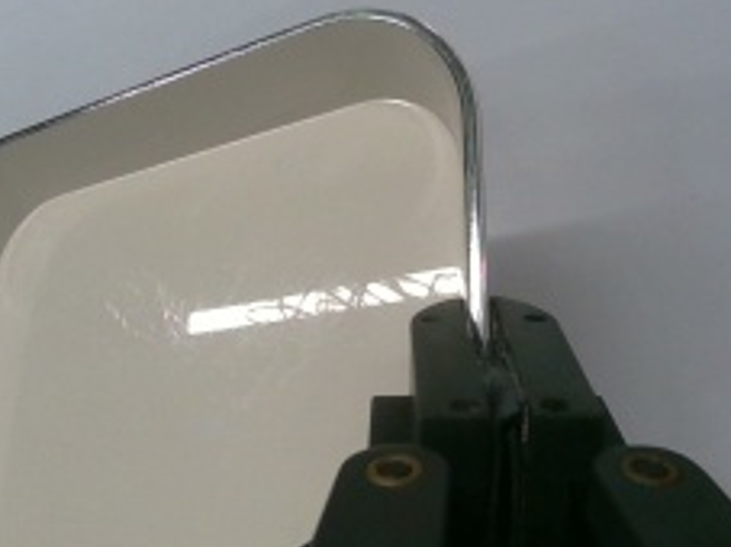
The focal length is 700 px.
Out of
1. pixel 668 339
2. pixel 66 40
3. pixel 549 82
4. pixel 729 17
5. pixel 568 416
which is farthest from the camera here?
pixel 66 40

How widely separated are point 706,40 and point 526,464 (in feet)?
0.455

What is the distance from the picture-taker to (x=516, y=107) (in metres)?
0.191

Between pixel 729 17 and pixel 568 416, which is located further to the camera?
pixel 729 17

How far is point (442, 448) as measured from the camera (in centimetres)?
7.7

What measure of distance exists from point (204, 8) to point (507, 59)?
0.143 metres

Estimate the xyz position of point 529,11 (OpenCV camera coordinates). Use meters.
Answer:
(0.047, -0.074, 0.200)

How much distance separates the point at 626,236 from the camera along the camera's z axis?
0.161 m

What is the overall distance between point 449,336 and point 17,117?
12.05 inches

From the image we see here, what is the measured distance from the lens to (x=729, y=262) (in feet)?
0.478

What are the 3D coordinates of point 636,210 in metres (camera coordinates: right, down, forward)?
(0.064, -0.015, 0.162)

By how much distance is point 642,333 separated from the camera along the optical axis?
5.90 inches

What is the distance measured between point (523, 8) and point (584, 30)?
0.072 feet

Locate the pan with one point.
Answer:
[185,416]

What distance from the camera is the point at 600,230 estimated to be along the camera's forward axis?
6.48 inches

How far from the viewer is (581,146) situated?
176mm

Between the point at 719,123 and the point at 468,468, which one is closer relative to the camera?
the point at 468,468

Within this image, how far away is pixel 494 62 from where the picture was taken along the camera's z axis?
0.201 metres
